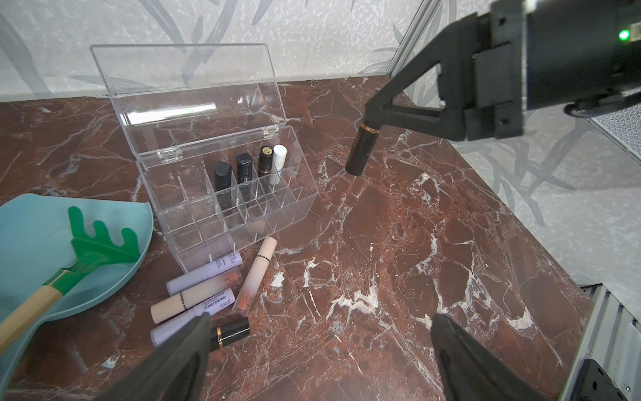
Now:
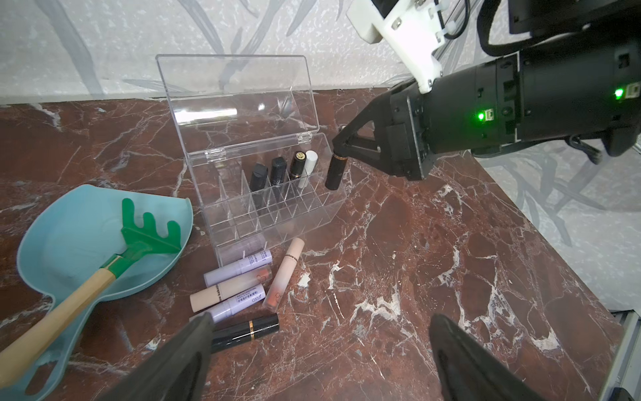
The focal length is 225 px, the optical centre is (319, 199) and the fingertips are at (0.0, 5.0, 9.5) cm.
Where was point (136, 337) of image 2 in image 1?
[91, 356]
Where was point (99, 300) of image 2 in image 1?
[43, 320]
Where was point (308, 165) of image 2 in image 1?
[277, 160]
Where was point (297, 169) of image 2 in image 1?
[265, 165]
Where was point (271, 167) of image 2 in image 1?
[236, 165]
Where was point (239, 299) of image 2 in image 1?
[206, 305]
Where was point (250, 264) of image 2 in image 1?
[218, 267]
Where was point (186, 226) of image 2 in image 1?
[146, 232]
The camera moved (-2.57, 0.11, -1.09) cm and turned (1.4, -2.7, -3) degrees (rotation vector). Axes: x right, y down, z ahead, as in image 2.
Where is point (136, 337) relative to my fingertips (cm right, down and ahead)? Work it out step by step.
In image 1: (91, 356)
Lens distortion: small
With the camera's turn undone = (91, 356) rotated by (-1.4, 2.7, 3) degrees = (100, 345)
Disparity in x = 100 - 136 = -36 px
Pixels from centre = 100 - 319 = -219 px
Depth = (focal length × move right - pixels from centre × move ahead) / disparity = (225 × (-2.57) - (-219) × (-1.09)) / (-36) = (-578.25 - 238.71) / (-36) = -816.96 / (-36) = 22.7 cm
Right of the camera ≈ -18.5 cm
Down from the camera ≈ 13.1 cm
Offset = (right, down, depth) - fingertips = (-18.5, 13.1, 22.7) - (0.0, 5.0, 9.5) = (-18.5, 8.1, 13.2) cm
Between the fingers? no
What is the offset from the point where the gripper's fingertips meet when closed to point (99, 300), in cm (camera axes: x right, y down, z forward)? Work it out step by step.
In image 1: (43, 320)
Lens distortion: small
With the camera's turn undone = (43, 320) rotated by (-1.4, 2.7, 3) degrees = (59, 306)
Disparity in x = 59 - 99 = -40 px
Pixels from centre = 59 - 319 = -260 px
Depth = (focal length × move right - pixels from centre × move ahead) / disparity = (225 × (-2.57) - (-260) × (-1.09)) / (-40) = (-578.25 - 283.4) / (-40) = -861.65 / (-40) = 21.5 cm
Right of the camera ≈ -21.0 cm
Down from the camera ≈ 9.1 cm
Offset = (right, down, depth) - fingertips = (-21.0, 9.1, 21.5) - (0.0, 5.0, 9.5) = (-21.0, 4.1, 12.0) cm
Between the fingers? no
